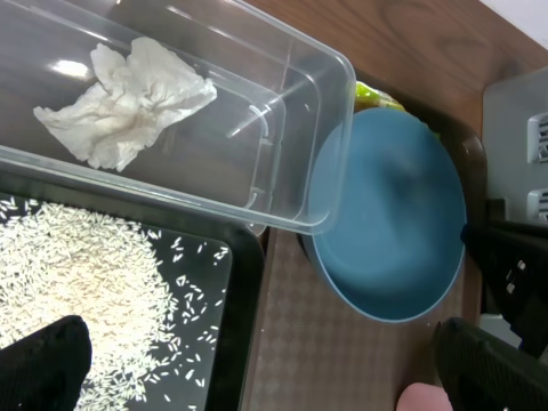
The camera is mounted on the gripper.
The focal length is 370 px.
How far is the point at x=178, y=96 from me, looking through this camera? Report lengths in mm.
about 283 millimeters
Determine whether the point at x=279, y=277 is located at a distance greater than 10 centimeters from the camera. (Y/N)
Y
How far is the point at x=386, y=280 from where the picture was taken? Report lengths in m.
about 0.393 meters
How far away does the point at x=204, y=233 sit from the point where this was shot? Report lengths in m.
about 0.307 meters
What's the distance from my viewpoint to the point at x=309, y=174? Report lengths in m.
about 0.276 meters
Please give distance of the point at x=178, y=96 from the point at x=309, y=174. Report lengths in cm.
about 11.7 centimeters
